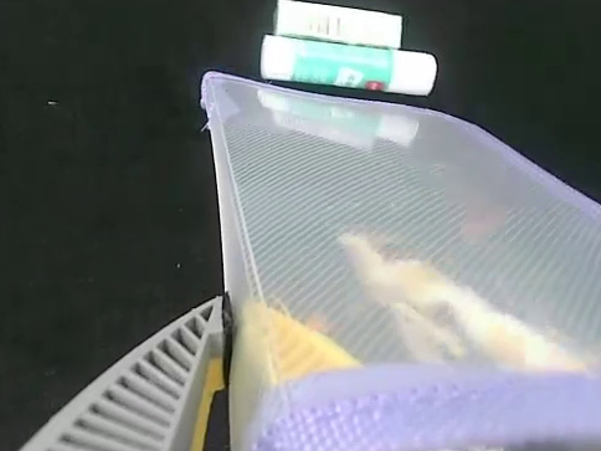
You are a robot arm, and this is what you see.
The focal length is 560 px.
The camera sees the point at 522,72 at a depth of 30 centimetres.
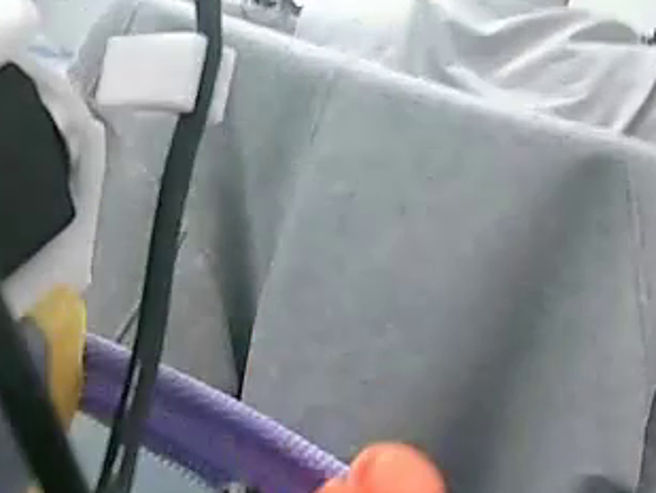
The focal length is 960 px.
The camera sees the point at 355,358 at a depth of 59 centimetres.
